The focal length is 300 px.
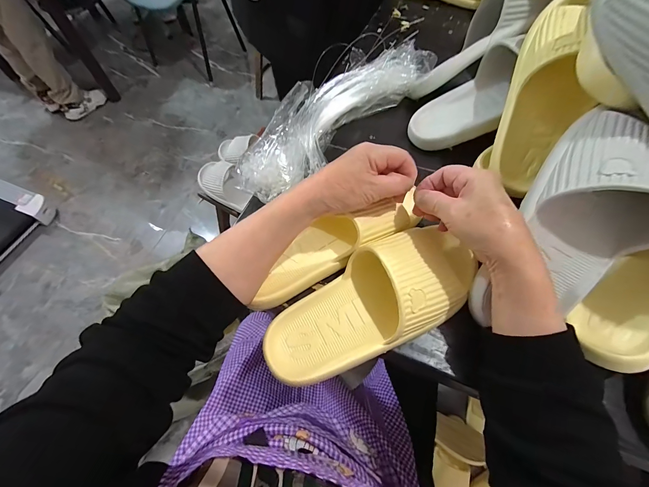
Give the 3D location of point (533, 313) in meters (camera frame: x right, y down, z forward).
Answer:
(0.166, 0.055, 0.237)

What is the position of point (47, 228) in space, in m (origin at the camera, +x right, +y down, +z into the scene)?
(-1.477, -0.078, 1.589)

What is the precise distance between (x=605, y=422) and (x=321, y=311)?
0.253m

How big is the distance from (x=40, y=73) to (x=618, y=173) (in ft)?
9.386

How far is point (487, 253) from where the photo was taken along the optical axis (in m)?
0.258

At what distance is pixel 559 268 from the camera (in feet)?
0.971

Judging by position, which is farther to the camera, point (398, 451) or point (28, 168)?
point (28, 168)

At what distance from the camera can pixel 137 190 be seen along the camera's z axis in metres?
1.683

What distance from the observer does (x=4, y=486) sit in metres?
0.163

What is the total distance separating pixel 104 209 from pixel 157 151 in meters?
0.445

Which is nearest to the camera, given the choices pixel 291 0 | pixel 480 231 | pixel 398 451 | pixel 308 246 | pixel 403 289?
pixel 480 231

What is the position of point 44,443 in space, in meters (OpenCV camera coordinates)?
(-0.170, 0.122, 0.182)

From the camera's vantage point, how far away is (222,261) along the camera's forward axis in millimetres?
276

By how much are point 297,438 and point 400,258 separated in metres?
0.292

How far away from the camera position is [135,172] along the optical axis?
179.2 centimetres

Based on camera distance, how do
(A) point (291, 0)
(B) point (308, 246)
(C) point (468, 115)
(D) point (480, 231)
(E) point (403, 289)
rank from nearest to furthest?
(D) point (480, 231) → (E) point (403, 289) → (B) point (308, 246) → (C) point (468, 115) → (A) point (291, 0)

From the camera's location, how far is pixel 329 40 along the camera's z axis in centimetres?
72.6

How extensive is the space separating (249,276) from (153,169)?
185.7cm

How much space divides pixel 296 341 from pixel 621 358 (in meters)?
0.300

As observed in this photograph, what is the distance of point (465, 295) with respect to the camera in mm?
320

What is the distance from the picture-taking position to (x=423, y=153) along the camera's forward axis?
1.548 feet

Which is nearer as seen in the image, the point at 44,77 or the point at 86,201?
the point at 86,201

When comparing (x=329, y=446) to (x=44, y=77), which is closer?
(x=329, y=446)
